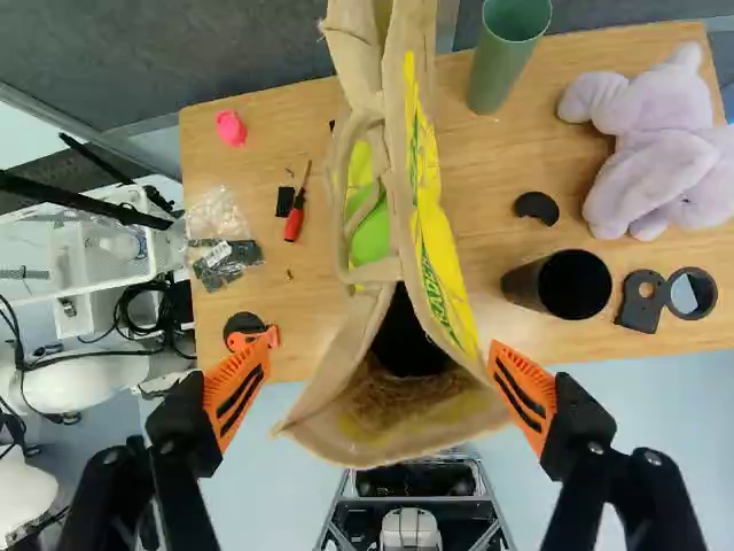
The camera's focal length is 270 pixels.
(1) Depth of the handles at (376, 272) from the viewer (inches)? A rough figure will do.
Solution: Looks like 9 in.
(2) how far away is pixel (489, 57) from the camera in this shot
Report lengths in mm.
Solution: Around 379 mm.
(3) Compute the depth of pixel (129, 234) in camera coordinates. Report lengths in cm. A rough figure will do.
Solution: Somewhere near 65 cm.
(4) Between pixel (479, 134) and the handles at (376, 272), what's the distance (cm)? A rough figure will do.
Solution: Close to 43 cm.
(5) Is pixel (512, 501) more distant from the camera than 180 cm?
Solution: Nope.
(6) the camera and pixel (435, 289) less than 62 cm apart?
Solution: Yep.
